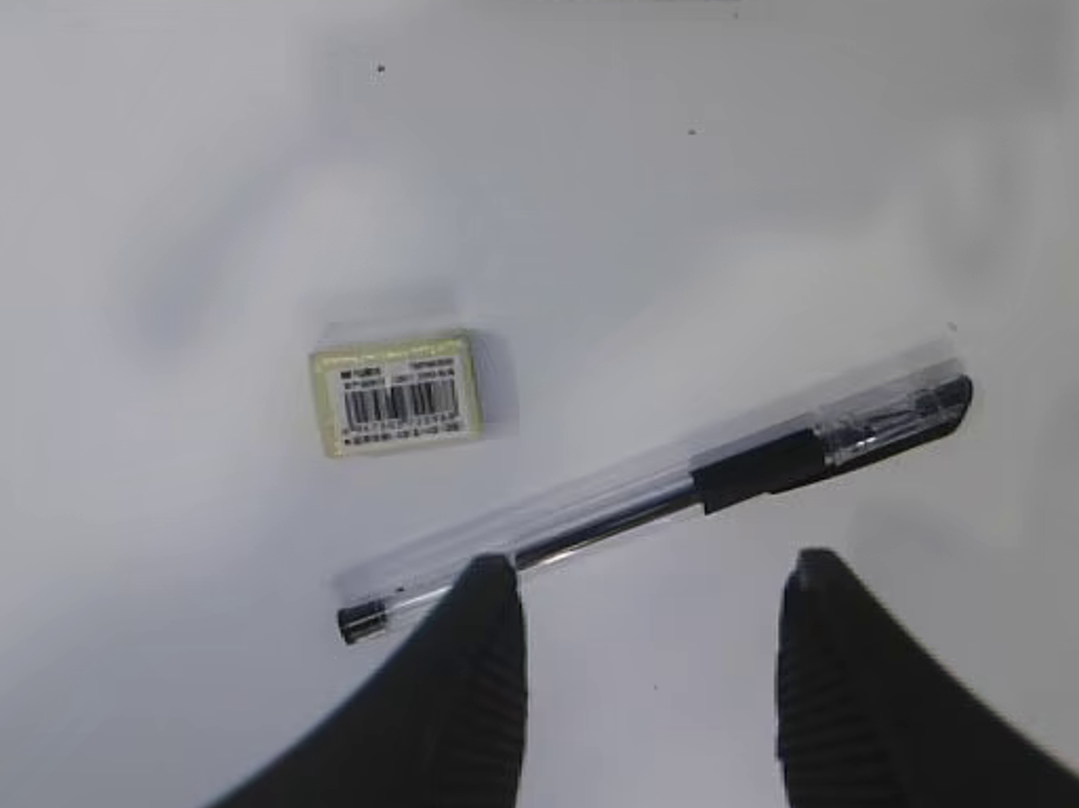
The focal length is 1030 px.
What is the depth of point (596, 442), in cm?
23.3
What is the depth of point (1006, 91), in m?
0.24
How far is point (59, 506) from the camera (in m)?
0.22
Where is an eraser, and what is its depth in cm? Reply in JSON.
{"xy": [396, 390], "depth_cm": 21.2}
